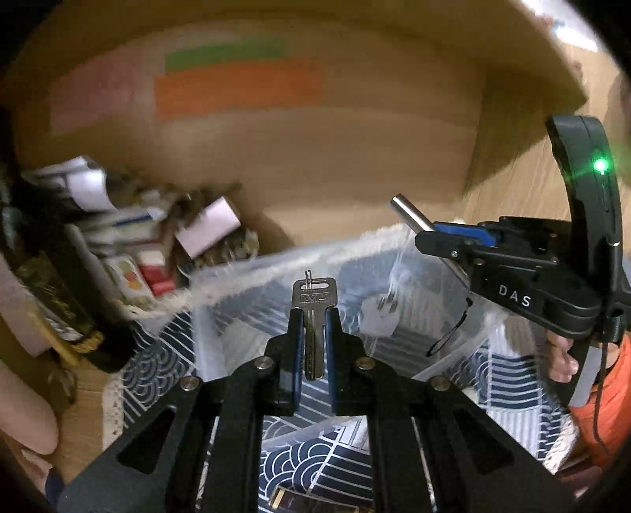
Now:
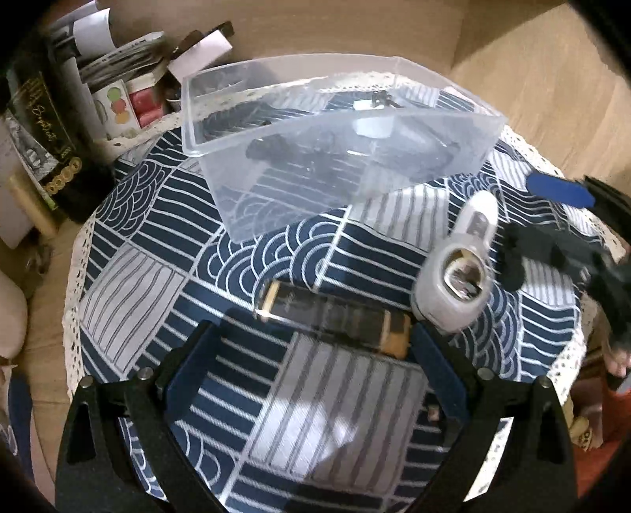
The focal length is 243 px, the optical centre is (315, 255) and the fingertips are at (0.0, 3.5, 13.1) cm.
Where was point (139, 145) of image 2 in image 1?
[154, 318]
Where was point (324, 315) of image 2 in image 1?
[314, 508]
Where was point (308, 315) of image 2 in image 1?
[303, 508]
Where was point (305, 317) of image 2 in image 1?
[302, 509]
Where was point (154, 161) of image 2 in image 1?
[172, 347]
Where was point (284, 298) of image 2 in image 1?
[288, 499]
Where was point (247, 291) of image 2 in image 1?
[261, 488]
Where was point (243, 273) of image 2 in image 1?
[258, 477]
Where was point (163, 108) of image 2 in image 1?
[175, 277]
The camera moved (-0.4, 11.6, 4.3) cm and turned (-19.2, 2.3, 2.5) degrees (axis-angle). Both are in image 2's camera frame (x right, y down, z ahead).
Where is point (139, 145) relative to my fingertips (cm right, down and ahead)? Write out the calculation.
Match in image 1: (154, 318)
Lens distortion: too large to triangulate
Depth ~ 18.6 cm
Right of the camera ~ -18.5 cm
Down from the camera ~ -11.6 cm
Offset = (right, down, depth) - fingertips = (-18.5, -11.6, 18.6) - (0.0, 3.5, 13.1) = (-18.5, -15.1, 5.5) cm
If I closed now, would that point be between the fingertips? no
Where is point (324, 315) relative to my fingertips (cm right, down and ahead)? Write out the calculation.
Match in image 1: (314, 508)
Lens distortion: too large to triangulate
Depth ~ 11.5 cm
Right of the camera = (x - centre x) * depth / focal length = (324 - 315) * 11.5 / 243 = 0.4 cm
Down from the camera = (y - centre y) * depth / focal length = (315 - 255) * 11.5 / 243 = 2.8 cm
Offset = (right, down, depth) - fingertips = (0.4, 2.8, 11.5) - (0.0, 3.5, 13.1) = (0.4, -0.7, -1.6) cm
If I closed now, would that point be between the fingertips? yes
